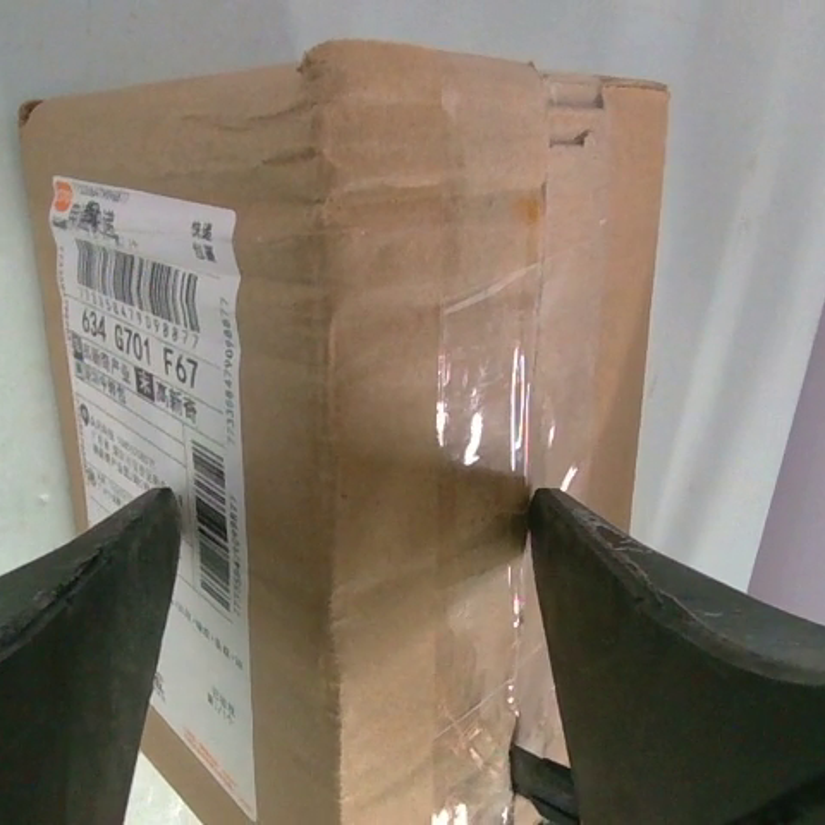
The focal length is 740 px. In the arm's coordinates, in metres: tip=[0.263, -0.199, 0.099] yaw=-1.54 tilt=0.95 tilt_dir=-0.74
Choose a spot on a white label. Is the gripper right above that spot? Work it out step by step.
White label: at (145, 244)
Going straight down, the gripper lands at: (354, 501)
Gap right in the image: about -0.029 m
Gap up in the image: about 0.051 m
Image right, in the arm's axes = (cos(yaw), sin(yaw)) = (cos(-1.54), sin(-1.54)) = (0.031, -1.000)
Image up, in the arm's axes = (-sin(yaw), cos(yaw)) = (1.000, 0.031)
Move = gap right * image right + gap up * image up = -0.029 * (0.031, -1.000) + 0.051 * (1.000, 0.031) = (0.050, 0.031) m
Target = tip + move = (0.263, -0.199) + (0.050, 0.031) = (0.313, -0.168) m
Length of the move = sqrt(0.050^2 + 0.031^2) = 0.059 m
Lined up (within 0.02 m)? 0.059 >= 0.02, so no
